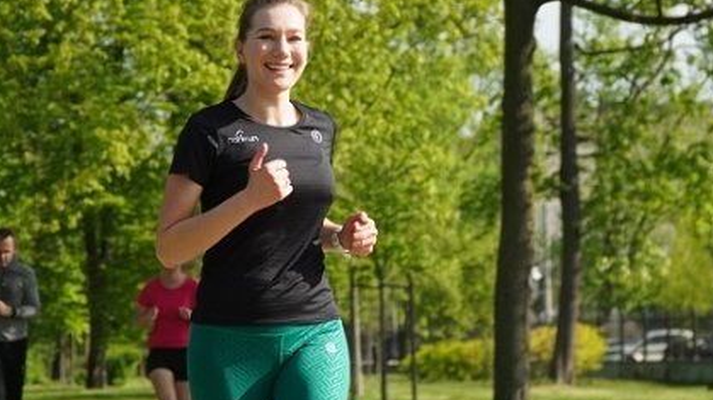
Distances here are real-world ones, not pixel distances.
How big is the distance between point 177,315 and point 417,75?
2547 cm

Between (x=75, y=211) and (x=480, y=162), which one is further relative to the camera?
(x=480, y=162)

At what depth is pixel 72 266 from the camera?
155 feet

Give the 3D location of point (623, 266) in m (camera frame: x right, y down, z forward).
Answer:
(5.62, 1.39, 47.93)

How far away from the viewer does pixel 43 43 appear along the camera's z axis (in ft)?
125

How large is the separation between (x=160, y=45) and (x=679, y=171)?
38.7 ft

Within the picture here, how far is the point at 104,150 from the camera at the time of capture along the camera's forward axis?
3294 cm

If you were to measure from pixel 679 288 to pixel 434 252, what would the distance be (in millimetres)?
17939

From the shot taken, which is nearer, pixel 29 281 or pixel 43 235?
pixel 29 281

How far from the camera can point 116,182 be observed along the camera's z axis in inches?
1660

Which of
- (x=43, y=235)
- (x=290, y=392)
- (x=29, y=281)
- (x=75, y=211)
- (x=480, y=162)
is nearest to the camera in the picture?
(x=290, y=392)

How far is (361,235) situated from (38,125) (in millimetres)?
31562

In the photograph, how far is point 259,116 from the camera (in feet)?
23.0

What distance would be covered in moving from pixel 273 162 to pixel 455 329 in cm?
7113

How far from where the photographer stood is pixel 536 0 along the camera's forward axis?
61.0ft

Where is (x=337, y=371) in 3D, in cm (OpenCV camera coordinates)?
(-6, 52, 692)

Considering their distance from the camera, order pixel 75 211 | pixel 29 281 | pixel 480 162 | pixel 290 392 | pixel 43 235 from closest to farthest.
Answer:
pixel 290 392
pixel 29 281
pixel 75 211
pixel 43 235
pixel 480 162

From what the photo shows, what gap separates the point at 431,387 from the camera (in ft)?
176

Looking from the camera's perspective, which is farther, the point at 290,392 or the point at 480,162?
the point at 480,162

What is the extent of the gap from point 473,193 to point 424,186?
64.7 ft

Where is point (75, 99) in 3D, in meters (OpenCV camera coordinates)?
(-4.67, -1.67, 37.58)

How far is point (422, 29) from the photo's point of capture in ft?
117

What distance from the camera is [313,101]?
28583mm
